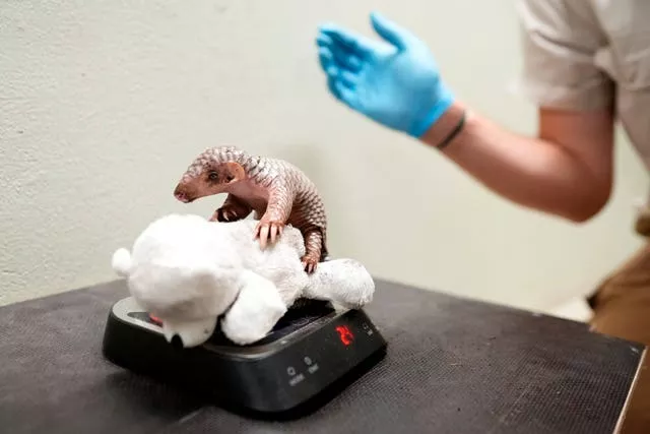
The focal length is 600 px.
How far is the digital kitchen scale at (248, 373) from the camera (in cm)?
41.0
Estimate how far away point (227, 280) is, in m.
0.375
